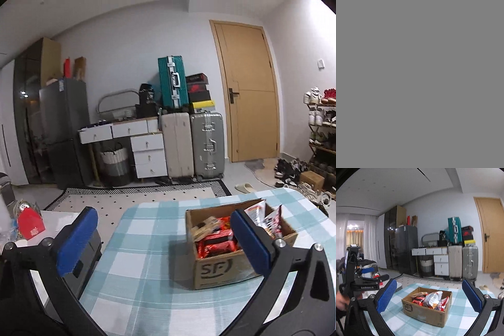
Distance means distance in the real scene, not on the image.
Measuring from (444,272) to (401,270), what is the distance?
5.151 feet

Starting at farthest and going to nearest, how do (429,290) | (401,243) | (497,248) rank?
(401,243) → (497,248) → (429,290)

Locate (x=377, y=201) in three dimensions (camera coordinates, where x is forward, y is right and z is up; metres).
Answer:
(2.459, -1.841, 2.138)

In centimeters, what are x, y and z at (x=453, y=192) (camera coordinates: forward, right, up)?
(204.3, 108.3, 212.7)

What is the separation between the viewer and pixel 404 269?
8.926 ft

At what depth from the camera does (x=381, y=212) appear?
3.427 m

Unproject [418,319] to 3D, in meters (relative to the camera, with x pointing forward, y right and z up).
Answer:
(0.296, -0.021, -0.338)

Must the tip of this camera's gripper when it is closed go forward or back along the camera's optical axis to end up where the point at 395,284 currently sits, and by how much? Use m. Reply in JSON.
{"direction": "back", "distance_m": 0.025}

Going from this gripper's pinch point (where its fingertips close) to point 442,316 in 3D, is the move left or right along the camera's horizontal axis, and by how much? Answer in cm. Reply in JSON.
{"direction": "right", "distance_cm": 6.6}

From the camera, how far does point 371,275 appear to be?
1005mm

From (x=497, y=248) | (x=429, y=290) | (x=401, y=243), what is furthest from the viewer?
(x=401, y=243)

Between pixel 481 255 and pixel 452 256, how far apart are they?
0.985 meters

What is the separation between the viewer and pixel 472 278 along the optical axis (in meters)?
1.517

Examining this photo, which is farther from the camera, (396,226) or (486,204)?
(396,226)

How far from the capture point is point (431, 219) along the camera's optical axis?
2563 millimetres

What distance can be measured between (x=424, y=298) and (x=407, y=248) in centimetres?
223.8

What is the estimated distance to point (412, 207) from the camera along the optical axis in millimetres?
2985

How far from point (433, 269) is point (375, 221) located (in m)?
3.869

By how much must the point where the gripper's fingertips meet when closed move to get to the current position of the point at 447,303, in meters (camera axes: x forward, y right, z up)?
(0.159, 0.104, -0.184)

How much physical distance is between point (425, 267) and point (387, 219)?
270.2 cm

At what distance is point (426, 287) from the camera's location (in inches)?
26.85

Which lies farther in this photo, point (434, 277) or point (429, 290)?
point (434, 277)

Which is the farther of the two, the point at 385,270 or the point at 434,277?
the point at 385,270

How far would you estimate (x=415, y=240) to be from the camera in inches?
107.75

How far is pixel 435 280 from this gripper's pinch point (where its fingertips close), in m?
1.998

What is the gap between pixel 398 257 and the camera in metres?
2.855

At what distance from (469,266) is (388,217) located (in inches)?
142.44
